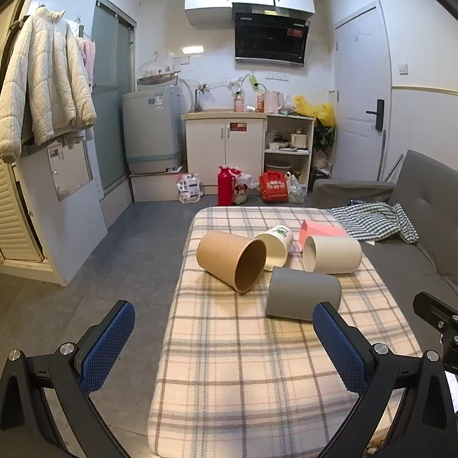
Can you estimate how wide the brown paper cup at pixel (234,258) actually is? 7.3 centimetres wide.
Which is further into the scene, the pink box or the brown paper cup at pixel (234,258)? The farther one is the pink box.
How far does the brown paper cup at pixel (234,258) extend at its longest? Around 11.5 centimetres, longest side.
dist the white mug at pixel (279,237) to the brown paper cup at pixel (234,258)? ~10.1 centimetres
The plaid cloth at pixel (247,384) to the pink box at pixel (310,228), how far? ~30.2 centimetres
